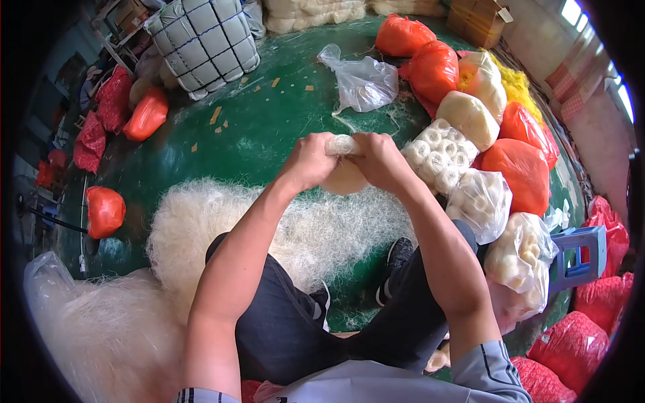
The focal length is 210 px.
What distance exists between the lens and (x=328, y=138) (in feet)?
1.097

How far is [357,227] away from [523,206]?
2.788ft

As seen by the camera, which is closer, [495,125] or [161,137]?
[495,125]

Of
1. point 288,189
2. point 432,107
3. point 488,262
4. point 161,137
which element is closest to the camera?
point 288,189

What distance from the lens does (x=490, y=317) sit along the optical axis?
201 millimetres

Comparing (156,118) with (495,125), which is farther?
(156,118)

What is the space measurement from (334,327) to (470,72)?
1676 millimetres

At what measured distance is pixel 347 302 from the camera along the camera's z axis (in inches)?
30.20

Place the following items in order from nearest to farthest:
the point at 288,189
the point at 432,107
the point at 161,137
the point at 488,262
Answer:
the point at 288,189, the point at 488,262, the point at 432,107, the point at 161,137

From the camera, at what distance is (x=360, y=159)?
1.085ft

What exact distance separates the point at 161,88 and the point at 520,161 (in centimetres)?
248.4

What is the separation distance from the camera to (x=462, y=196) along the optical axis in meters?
0.717

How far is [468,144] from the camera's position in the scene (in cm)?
74.8

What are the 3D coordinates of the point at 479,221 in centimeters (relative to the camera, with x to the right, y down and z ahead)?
(61.3, 7.8, 66.8)

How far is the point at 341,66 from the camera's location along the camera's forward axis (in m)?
1.042

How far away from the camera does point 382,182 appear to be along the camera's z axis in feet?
1.015

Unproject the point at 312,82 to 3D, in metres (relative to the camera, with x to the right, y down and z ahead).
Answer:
(-0.089, -0.725, 1.090)

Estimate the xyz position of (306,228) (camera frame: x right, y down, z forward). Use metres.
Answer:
(-0.083, 0.102, 0.825)

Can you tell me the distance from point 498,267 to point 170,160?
1813 millimetres

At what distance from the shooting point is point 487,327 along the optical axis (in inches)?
7.46

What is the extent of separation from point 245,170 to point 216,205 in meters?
0.304

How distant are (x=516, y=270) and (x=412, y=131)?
84.9 cm

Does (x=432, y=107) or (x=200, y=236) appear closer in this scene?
(x=200, y=236)
